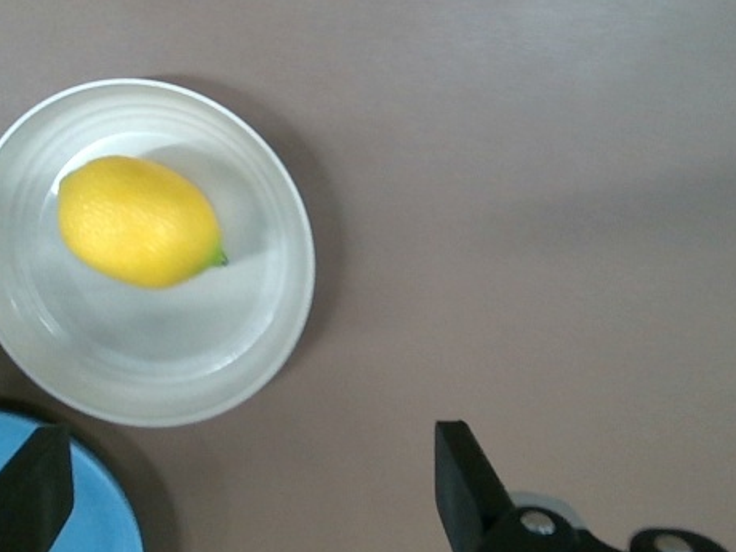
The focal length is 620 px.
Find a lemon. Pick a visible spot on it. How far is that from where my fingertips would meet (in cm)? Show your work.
Where the fingertips would meet: at (254, 431), depth ≈ 16.4 cm
Lemon: at (140, 223), depth ≈ 30.1 cm
Forward = object depth - fingertip depth = 30.1 - 16.4 = 13.7 cm
Right of the fingertips ≈ -6.5 cm
Down from the fingertips ≈ -5.1 cm
Distance = sqrt(forward^2 + right^2 + down^2) = sqrt(13.7^2 + (-6.5)^2 + (-5.1)^2) = 16.0 cm
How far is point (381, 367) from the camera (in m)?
0.37
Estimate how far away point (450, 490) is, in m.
0.14
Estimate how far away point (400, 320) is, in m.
0.36
